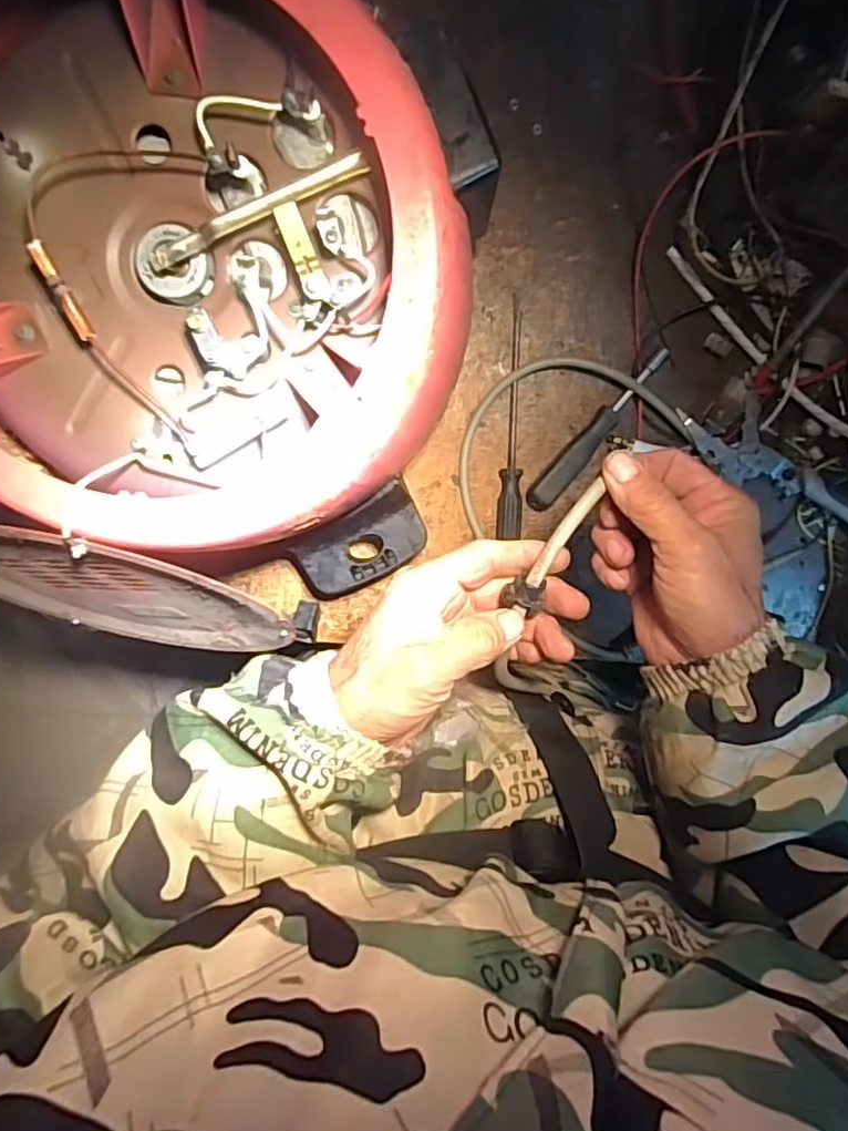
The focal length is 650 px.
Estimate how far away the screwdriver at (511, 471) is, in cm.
54.1
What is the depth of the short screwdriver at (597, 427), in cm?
53.9
